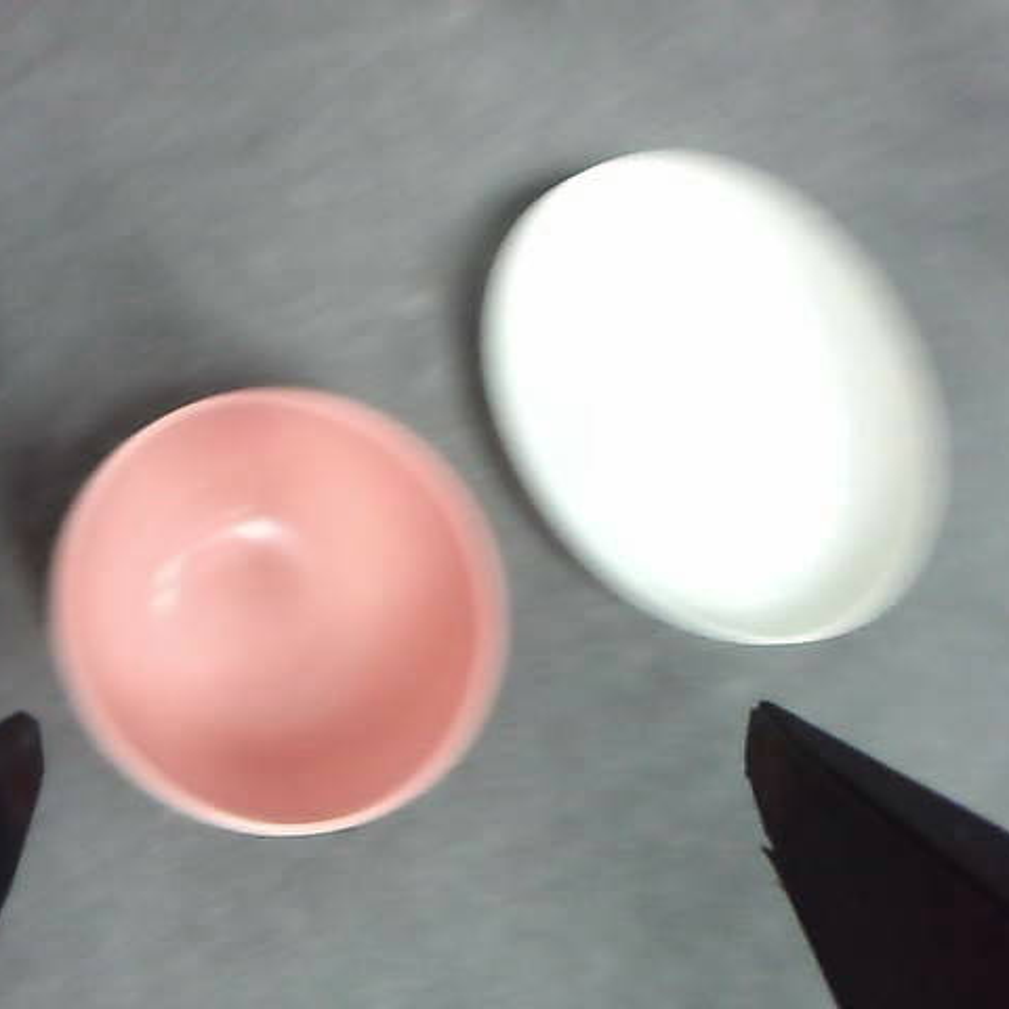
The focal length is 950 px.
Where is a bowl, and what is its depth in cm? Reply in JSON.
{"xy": [282, 614], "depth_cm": 30.8}
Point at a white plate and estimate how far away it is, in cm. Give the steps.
Location: (715, 404)
Edge pixels: (599, 167), (832, 634)
Size in pixels = √((832 - 599)² + (634 - 167)²) = 522 px
Real size ≈ 20.3 cm
Depth = focal length · real size / size in pixels = 950 · 20.3 / 522 = 36.9 cm
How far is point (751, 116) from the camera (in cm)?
45.7
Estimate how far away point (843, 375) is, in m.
0.414
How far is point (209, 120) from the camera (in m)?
0.353
